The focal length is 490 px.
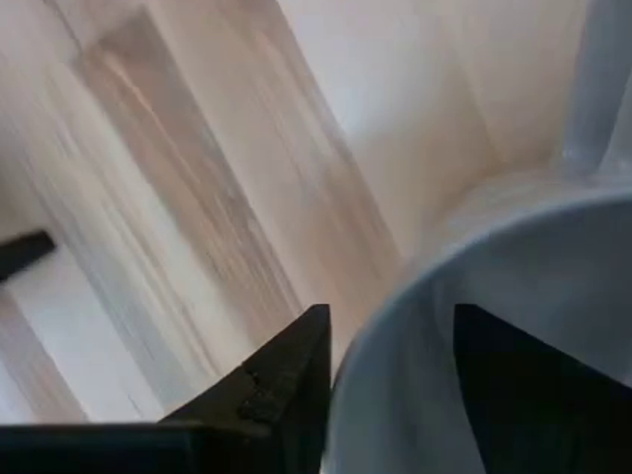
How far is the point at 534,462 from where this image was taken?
0.223ft

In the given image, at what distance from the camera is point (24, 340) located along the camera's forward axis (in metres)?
0.258

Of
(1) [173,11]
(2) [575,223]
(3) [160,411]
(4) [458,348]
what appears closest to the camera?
(4) [458,348]

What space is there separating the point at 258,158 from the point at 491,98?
3.65 inches

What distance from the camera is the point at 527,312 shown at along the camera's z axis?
0.154 m

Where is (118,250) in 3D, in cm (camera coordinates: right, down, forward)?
(-9.0, 0.6, 22.8)

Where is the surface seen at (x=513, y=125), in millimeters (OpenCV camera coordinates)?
(72, -40, 172)

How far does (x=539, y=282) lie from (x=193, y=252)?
142 mm

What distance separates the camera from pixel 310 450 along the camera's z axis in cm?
7.8

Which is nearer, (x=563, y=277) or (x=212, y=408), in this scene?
(x=212, y=408)

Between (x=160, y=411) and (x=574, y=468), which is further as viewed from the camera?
(x=160, y=411)

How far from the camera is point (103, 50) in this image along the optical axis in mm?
203

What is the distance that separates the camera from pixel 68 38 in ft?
0.673

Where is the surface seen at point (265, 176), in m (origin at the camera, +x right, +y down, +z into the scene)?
(-0.020, -0.025, 0.201)

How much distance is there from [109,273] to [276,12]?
0.455 ft

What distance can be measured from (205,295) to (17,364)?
122 millimetres

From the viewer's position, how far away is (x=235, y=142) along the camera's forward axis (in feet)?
0.656

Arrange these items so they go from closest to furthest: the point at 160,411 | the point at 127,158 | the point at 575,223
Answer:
the point at 575,223 < the point at 127,158 < the point at 160,411

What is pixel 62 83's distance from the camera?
212mm

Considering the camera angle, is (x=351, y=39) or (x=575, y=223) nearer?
(x=575, y=223)

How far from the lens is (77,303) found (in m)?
0.241

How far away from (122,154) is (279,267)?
3.25 inches
